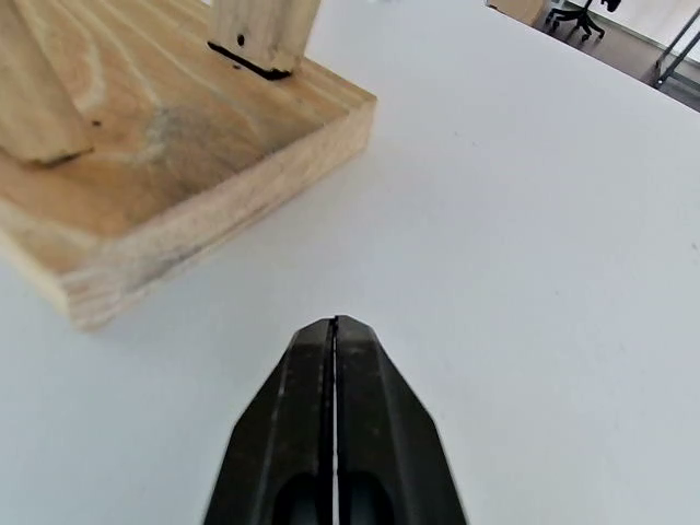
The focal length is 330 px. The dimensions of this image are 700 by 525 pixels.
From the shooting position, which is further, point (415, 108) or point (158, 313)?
point (415, 108)

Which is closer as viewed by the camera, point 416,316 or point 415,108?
point 416,316

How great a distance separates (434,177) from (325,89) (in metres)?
0.073

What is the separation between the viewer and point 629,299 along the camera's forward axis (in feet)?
0.523

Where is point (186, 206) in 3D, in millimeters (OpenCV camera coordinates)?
(-52, -28, 110)

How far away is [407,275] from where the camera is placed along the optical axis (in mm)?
141

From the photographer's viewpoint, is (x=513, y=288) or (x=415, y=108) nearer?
(x=513, y=288)

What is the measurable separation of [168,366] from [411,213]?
0.123 meters

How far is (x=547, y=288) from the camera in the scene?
0.500ft

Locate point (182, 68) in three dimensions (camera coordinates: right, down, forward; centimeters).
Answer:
(-7.6, -10.4, 15.6)

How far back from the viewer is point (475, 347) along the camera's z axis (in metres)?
0.127

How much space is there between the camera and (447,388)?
0.114 meters

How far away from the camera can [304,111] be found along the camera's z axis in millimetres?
155

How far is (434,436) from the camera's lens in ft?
0.197

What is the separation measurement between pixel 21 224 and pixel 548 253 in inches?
8.28

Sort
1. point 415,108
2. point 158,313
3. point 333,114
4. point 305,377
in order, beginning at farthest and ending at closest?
point 415,108 → point 333,114 → point 158,313 → point 305,377

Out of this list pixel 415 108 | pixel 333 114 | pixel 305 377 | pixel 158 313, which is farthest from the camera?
pixel 415 108

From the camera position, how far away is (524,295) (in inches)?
5.79

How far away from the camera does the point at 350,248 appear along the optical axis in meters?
0.142

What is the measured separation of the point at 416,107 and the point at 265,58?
11.0 centimetres

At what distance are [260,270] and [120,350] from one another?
5.0cm

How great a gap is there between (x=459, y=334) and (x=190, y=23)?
0.213 metres

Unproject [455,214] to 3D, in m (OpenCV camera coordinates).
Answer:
(0.056, -0.039, 0.170)
